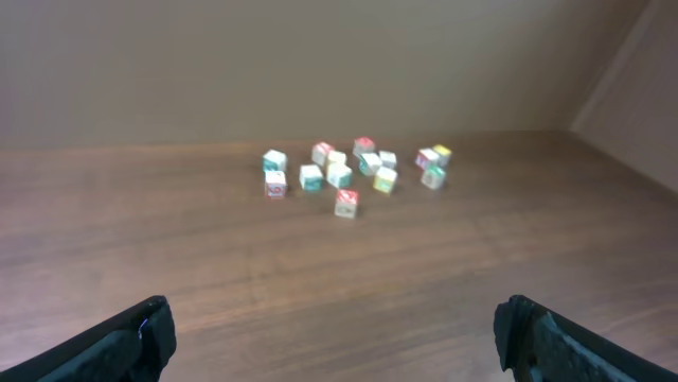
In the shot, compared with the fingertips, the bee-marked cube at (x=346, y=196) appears higher.
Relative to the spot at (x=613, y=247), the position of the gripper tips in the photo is lower.
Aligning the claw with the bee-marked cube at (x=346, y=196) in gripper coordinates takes 1 centimetre right and 17 centimetres down.
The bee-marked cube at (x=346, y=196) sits 43 centimetres from the gripper's fingertips.
